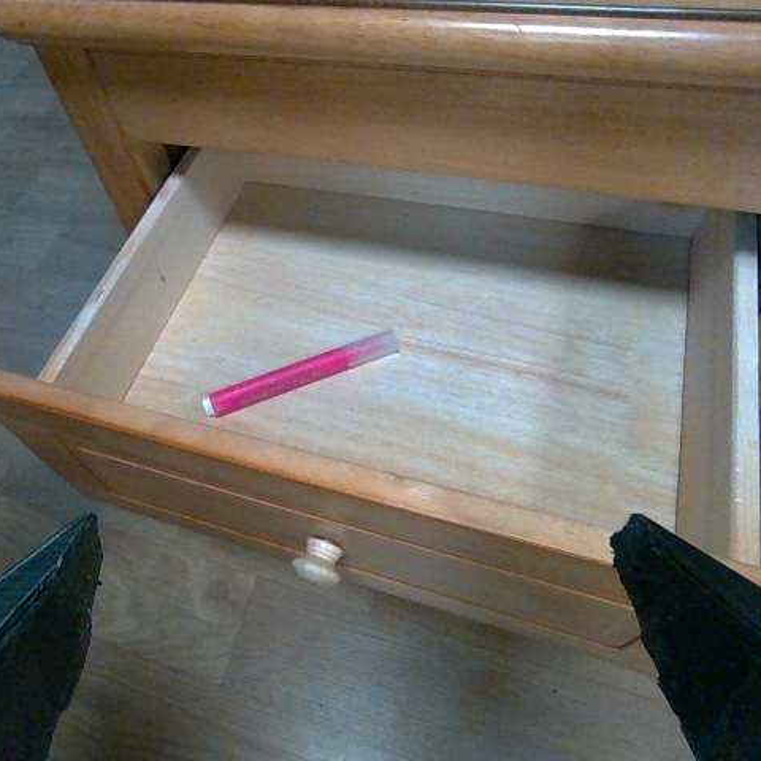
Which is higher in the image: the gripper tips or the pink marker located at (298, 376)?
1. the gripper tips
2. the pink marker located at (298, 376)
2
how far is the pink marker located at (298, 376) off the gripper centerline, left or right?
Left 0.007m
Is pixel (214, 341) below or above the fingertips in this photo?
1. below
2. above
2
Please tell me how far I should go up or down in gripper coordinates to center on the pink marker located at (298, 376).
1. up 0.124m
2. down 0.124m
2
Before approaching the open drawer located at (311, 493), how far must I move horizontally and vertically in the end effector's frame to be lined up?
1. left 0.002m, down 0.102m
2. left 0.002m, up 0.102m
1
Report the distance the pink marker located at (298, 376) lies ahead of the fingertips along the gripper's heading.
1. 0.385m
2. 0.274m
2
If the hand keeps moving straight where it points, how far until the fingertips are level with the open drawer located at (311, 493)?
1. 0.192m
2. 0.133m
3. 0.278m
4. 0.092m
2
